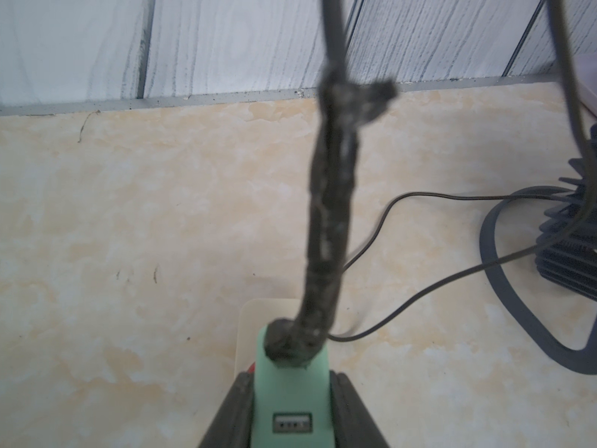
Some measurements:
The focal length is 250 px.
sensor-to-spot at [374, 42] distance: 29.2 centimetres
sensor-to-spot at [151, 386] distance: 14.6 centimetres
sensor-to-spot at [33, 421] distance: 13.2 centimetres
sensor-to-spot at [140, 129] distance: 24.6 centimetres
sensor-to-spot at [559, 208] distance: 16.6 centimetres
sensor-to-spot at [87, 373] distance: 14.6 centimetres
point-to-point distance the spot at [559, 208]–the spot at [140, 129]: 33.9 centimetres
